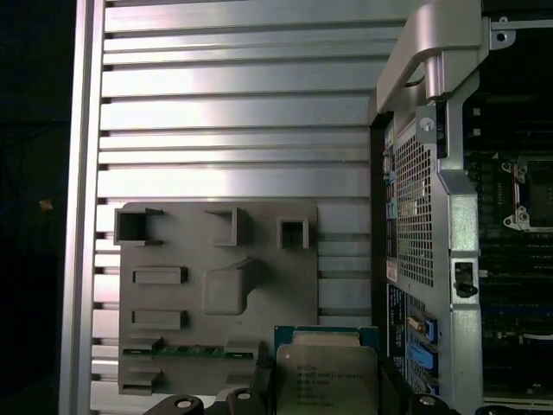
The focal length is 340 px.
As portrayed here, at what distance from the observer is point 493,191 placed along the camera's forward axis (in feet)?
1.105

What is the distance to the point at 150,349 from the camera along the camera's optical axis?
346 millimetres

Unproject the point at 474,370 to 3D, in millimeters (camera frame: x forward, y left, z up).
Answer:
(190, -111, -89)

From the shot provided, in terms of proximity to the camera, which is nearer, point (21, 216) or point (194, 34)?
point (194, 34)

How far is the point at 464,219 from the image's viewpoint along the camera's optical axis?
7.69 inches

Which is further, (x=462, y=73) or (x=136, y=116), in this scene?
(x=136, y=116)

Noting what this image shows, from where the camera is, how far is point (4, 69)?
130.7 cm

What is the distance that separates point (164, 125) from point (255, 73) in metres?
0.119

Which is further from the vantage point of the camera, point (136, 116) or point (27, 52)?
point (27, 52)

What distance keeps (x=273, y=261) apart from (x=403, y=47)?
0.757ft

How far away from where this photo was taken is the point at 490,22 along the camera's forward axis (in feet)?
0.668

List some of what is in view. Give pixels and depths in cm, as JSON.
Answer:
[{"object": "cpu", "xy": [327, 374], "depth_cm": 13.1}]

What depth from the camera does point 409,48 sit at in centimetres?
22.2

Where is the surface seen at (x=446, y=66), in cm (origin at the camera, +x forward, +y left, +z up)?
(20.5, -10.2, 8.8)

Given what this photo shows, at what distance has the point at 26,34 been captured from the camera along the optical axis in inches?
51.62

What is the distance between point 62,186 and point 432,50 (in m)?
1.371

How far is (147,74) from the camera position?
15.62 inches

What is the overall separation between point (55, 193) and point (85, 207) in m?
1.050
